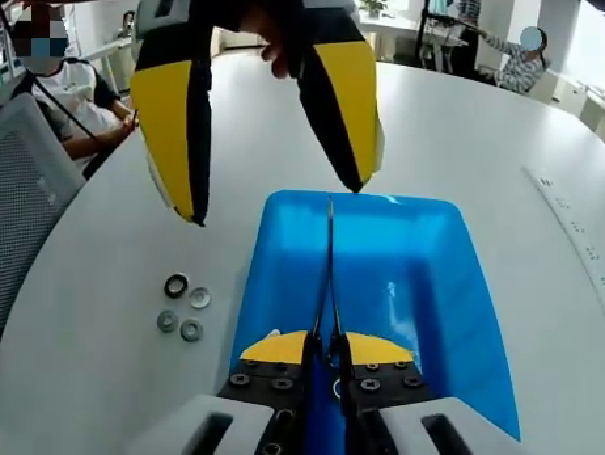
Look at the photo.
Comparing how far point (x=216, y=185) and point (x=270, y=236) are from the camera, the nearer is point (x=270, y=236).
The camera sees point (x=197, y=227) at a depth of twenty-two centimetres.
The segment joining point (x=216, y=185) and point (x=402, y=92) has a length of thirty-nine centimetres.
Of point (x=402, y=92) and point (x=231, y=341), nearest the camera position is point (x=231, y=341).
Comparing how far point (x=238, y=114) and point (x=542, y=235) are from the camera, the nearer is point (x=542, y=235).
